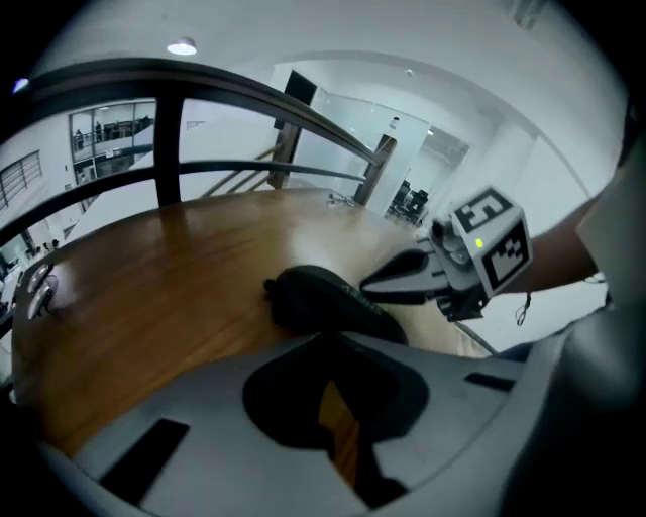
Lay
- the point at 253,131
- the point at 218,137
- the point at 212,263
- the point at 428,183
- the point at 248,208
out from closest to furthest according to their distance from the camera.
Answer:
1. the point at 212,263
2. the point at 248,208
3. the point at 218,137
4. the point at 253,131
5. the point at 428,183

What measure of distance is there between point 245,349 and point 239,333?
0.02 metres

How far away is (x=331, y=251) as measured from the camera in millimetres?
293

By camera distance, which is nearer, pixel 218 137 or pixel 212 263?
pixel 212 263

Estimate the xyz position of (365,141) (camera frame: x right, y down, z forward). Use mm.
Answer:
(859, -2546, 2846)

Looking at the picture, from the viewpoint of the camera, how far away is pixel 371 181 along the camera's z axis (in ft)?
4.73

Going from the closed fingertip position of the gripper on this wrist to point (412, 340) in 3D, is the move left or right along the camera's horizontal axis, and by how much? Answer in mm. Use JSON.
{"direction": "right", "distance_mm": 123}

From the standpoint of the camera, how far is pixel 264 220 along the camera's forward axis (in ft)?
0.94

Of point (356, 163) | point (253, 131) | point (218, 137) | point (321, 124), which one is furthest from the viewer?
point (356, 163)

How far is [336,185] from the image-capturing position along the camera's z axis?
3594 millimetres

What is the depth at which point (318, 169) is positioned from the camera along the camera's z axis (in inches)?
27.81

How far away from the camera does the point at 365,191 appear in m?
1.48

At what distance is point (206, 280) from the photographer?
0.15 metres

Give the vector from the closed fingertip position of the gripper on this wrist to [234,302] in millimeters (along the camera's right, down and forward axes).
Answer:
(-105, -6, 34)

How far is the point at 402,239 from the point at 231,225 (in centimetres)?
53.5

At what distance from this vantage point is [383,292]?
0.561 ft

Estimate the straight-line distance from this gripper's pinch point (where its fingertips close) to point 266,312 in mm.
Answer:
83

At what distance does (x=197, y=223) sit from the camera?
0.20 m

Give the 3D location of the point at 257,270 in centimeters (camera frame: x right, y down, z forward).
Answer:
(-9.0, 1.7, 19.0)

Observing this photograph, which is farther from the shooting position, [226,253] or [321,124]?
[321,124]

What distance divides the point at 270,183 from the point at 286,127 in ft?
2.82

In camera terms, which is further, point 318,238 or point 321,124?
point 321,124

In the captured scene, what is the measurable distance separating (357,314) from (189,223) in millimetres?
277

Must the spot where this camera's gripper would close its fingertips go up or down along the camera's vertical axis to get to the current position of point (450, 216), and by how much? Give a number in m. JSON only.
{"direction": "up", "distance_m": 0.099}

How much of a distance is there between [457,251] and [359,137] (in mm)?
3863

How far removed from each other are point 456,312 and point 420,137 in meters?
3.68

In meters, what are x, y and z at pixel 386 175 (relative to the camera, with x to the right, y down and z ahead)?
(1.278, -1.778, 2.955)
